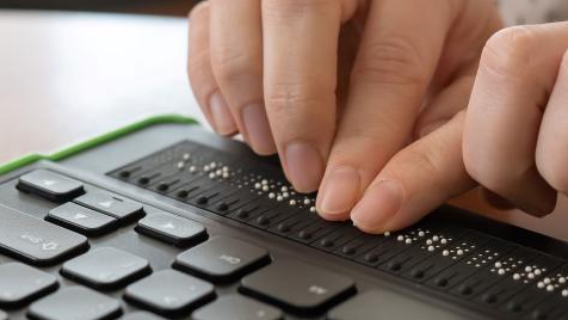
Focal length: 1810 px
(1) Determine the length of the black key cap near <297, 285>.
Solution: Approximately 2.3 cm
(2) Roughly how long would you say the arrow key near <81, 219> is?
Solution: Approximately 1.5 cm
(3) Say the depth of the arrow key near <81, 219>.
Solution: Approximately 40.1 cm
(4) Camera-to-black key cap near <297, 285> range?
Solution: Approximately 37.3 cm
